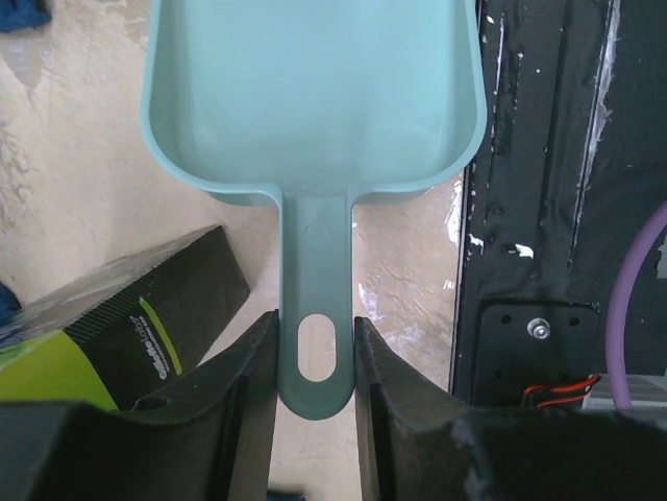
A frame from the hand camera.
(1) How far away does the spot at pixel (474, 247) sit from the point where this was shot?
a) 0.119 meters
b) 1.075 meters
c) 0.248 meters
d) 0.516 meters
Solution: c)
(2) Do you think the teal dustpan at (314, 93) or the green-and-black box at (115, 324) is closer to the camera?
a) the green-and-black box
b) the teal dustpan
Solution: a)
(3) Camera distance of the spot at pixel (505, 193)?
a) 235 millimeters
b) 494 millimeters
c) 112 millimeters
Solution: a)
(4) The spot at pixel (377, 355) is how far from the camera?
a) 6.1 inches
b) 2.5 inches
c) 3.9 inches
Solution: c)
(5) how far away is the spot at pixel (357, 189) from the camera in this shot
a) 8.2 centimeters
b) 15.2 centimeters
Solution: b)
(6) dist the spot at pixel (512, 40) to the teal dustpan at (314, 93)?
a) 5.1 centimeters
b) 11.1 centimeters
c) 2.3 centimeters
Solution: b)
